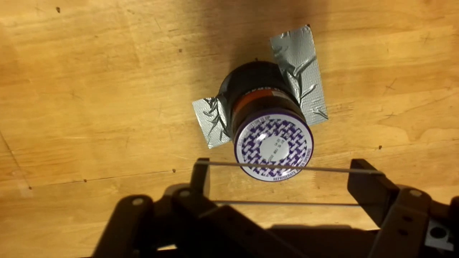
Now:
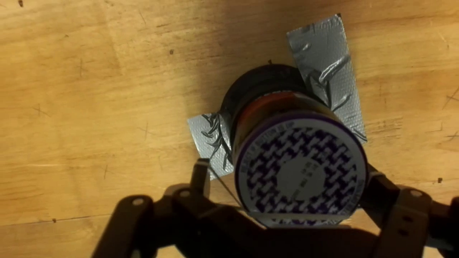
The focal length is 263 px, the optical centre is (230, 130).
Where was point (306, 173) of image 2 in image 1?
[277, 145]
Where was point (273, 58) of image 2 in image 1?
[259, 56]
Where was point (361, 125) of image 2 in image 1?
[324, 107]
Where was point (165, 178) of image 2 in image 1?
[174, 147]
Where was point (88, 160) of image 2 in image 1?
[113, 133]
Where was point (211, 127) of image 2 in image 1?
[210, 108]
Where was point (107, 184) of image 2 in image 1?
[128, 152]
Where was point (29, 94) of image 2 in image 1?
[65, 81]
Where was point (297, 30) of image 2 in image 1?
[277, 36]
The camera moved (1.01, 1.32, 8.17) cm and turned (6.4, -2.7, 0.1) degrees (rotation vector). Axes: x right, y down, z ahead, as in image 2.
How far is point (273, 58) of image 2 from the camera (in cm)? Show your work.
Same point in image 1: (259, 56)
Lens distortion: small
With the camera's turn undone = (259, 56) rotated by (-6.4, 2.7, -0.1) degrees = (271, 86)
Shift in y = 86 − 58 = 28 px
Pixels from centre = 86 − 130 = -44 px
Depth = (focal length × move down − pixels from centre × move ahead) ÷ shift = (263 × 1.32 − (-44) × 8.17) ÷ 28 = (347.16 − (-359.48)) ÷ 28 = 706.64 ÷ 28 = 25.2 cm
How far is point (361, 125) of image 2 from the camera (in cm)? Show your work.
Same point in image 1: (324, 107)
Lens distortion: small
With the camera's turn undone = (324, 107) rotated by (-6.4, 2.7, -0.1) degrees = (338, 136)
Shift in x = 338 − 361 = -23 px
Pixels from centre = 338 − 230 = 108 px
Depth = (focal length × move right − pixels from centre × move ahead) ÷ shift = (263 × 1.01 − 108 × 8.17) ÷ (-23) = (265.63 − 882.36) ÷ (-23) = -616.73 ÷ (-23) = 26.8 cm
